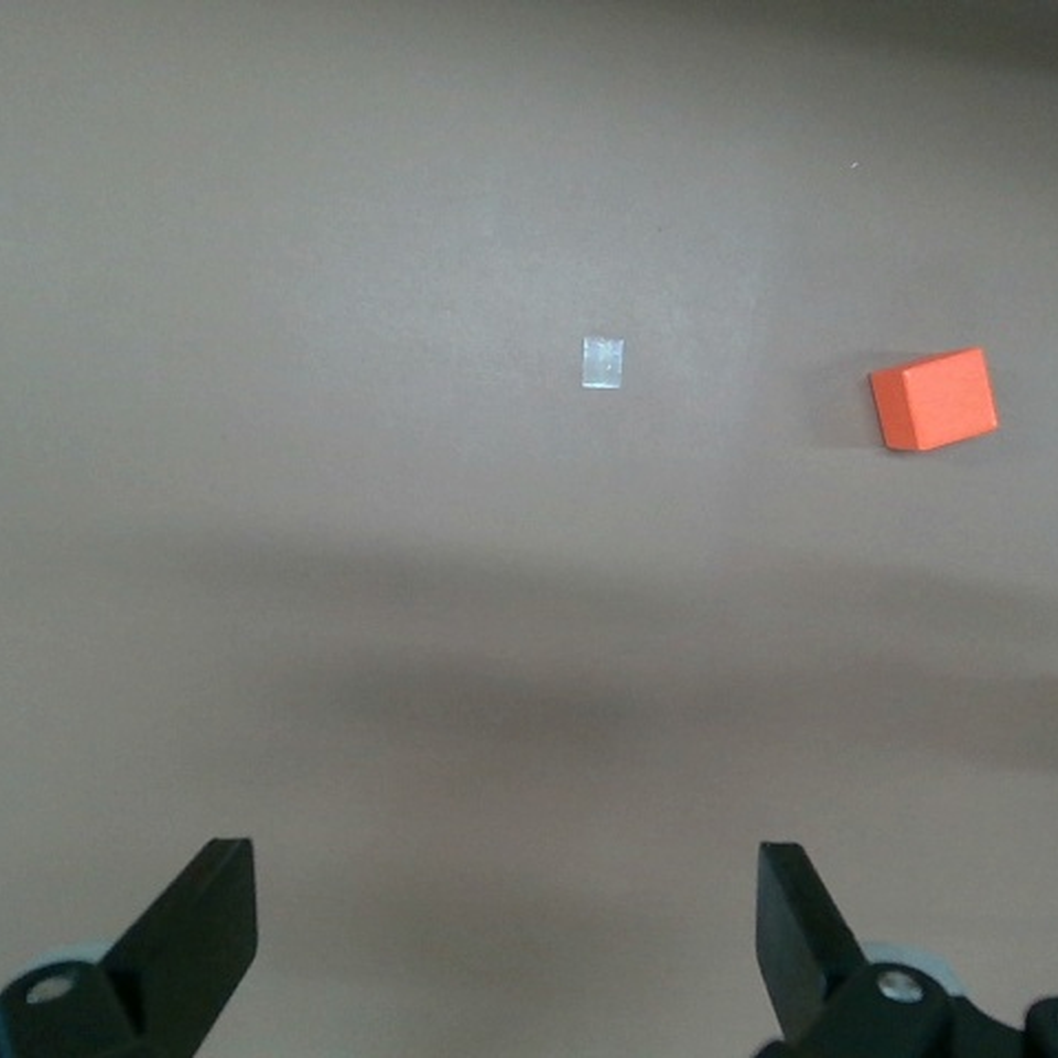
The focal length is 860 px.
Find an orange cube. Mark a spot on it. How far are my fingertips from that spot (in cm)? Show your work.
Where the fingertips would meet: pixel (508, 861), depth: about 16.4 cm
Orange cube: pixel (935, 402), depth: about 49.1 cm
Ahead = object depth - fingertip depth = 49.1 - 16.4 = 32.7 cm
Right of the fingertips: about 22.6 cm
Down from the fingertips: about -14.1 cm
Total distance = sqrt(ahead^2 + right^2 + down^2) = sqrt(32.7^2 + 22.6^2 + (-14.1)^2) = 42.2 cm
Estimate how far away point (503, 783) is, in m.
0.56
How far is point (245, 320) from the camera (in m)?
0.51
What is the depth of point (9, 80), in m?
0.48
